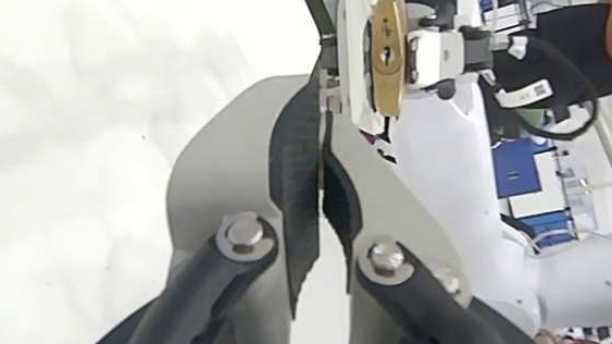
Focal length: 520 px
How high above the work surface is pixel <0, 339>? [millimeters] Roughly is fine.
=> 0
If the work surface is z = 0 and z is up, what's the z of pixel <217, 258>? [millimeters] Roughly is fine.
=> 209
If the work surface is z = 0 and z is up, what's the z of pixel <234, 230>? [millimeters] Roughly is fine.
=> 211
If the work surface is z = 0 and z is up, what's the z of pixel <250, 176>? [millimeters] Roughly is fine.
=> 211
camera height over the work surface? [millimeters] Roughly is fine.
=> 260
